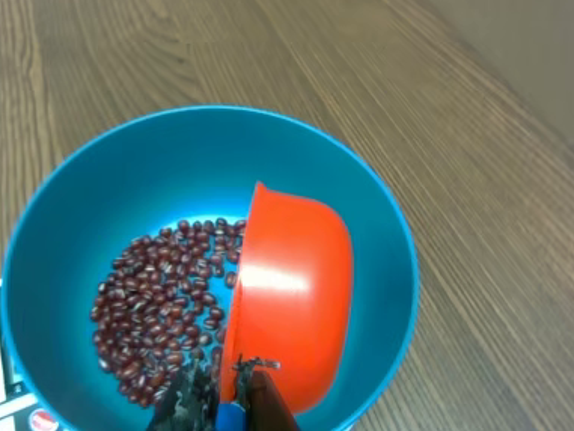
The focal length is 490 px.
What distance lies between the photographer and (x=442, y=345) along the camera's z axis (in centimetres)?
29.3

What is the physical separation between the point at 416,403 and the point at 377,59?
29.4 cm

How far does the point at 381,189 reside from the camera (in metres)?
0.219

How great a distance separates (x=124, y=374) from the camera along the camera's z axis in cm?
22.0

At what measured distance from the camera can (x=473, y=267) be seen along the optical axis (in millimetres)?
327

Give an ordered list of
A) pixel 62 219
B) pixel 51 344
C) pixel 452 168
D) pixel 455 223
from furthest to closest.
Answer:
pixel 452 168
pixel 455 223
pixel 62 219
pixel 51 344

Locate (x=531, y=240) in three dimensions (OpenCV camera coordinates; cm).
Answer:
(16.2, 1.7, 34.4)

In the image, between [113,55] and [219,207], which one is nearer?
[219,207]

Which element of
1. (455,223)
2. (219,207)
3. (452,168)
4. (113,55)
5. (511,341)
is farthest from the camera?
(113,55)

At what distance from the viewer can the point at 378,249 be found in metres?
0.227

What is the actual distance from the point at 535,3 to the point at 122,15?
0.352 meters

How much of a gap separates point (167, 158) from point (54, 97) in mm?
192

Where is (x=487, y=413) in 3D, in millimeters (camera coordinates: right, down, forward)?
(107, 107, 274)

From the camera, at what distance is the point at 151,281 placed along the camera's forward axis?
0.822ft

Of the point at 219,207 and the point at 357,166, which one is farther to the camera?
the point at 219,207

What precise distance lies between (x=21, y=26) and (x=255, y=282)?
43.7 centimetres

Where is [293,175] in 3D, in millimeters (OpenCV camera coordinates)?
(2, -21, 256)

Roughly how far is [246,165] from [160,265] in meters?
0.071

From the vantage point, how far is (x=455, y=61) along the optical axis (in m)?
0.451

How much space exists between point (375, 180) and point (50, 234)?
0.149m

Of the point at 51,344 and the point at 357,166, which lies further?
the point at 357,166

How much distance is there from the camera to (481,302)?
1.025 feet

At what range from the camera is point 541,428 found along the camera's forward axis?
0.272 meters
